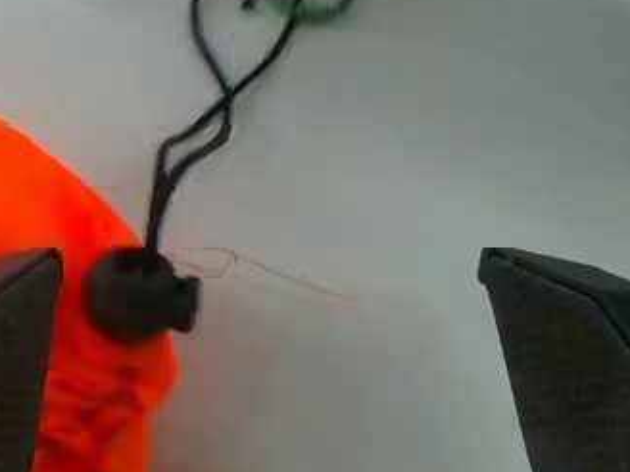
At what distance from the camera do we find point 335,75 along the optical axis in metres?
0.214

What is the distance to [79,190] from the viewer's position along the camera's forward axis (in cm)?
14.1

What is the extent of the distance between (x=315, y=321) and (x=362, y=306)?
0.035 ft

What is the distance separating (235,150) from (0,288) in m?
0.121

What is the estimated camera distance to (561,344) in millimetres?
89

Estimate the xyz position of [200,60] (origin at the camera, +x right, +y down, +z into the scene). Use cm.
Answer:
(-3.3, -5.1, 21.6)

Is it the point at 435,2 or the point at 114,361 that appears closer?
the point at 114,361

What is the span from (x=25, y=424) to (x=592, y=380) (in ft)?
0.203

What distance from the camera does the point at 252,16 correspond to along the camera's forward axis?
228 mm

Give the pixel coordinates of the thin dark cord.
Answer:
[221, 98]

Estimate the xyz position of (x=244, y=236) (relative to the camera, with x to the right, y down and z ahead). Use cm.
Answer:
(-1.7, 0.0, 17.8)

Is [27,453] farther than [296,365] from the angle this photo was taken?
No

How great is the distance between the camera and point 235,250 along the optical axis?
6.89 inches

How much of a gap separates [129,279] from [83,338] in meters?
0.013

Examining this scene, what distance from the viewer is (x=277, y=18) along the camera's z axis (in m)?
0.228

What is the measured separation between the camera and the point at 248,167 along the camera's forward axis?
19.2 centimetres

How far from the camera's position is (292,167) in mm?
192

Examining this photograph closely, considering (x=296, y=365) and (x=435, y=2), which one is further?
(x=435, y=2)
